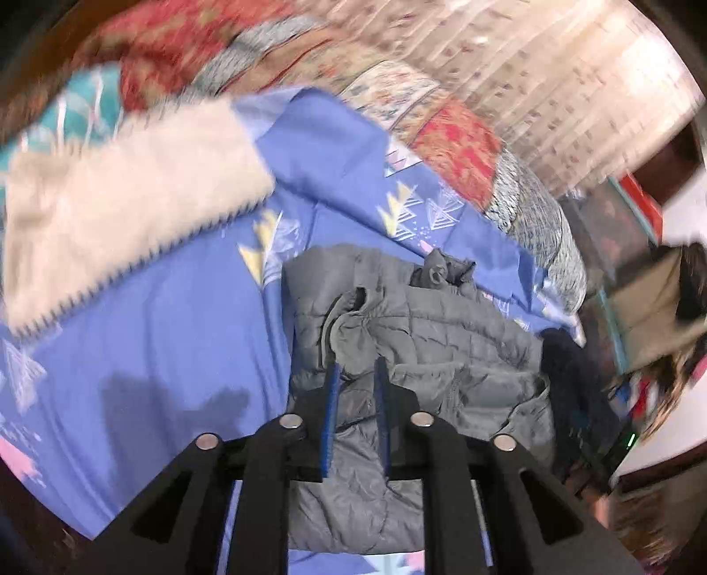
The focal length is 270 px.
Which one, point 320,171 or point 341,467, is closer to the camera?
point 341,467

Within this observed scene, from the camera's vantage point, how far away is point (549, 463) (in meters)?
0.366

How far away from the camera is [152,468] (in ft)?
0.550

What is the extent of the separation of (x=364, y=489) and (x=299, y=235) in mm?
345

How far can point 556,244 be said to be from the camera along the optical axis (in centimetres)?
64.4

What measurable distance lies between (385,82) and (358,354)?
0.560 metres

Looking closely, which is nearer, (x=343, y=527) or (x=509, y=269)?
(x=343, y=527)

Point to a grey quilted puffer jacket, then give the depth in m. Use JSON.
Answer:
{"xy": [442, 336], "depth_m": 0.344}

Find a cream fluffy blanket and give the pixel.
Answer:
(115, 204)

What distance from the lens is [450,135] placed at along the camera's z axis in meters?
0.529

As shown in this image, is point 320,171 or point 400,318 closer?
point 400,318

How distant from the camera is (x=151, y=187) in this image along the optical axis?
9.74 inches

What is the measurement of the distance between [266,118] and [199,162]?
7.44 inches

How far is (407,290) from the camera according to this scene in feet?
1.160

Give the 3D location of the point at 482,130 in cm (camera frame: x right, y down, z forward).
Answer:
(38.0, -50.4, 61.9)

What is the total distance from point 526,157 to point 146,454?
5.285ft

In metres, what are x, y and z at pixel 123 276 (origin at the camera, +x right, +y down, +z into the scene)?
(-0.270, -0.029, 0.233)

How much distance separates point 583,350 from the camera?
0.472m

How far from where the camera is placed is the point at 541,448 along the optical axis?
1.230 ft

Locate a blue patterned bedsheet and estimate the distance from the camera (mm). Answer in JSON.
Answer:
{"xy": [177, 319], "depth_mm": 251}
